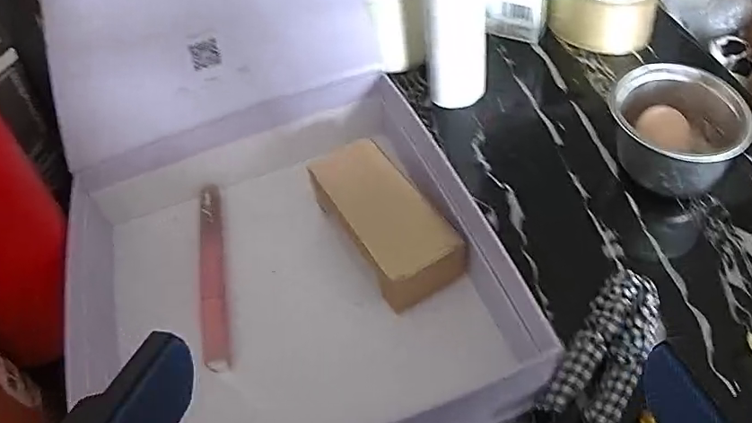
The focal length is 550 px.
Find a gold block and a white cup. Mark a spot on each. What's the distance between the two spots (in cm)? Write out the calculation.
Gold block: pixel (389, 220), depth ~ 29.1 cm
White cup: pixel (456, 19), depth ~ 36.7 cm
Gap in the image plane ~ 13.8 cm
Depth gap = 36.7 - 29.1 = 7.6 cm
Distance = sqrt(gap in the image plane**2 + depth gap**2) = sqrt(13.8**2 + 7.6**2) = 15.8 cm
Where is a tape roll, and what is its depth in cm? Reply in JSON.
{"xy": [599, 4], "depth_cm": 43.2}
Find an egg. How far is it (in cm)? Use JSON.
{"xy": [681, 127], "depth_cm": 33.7}
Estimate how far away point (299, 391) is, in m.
0.265
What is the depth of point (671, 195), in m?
0.329
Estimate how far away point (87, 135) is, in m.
0.313
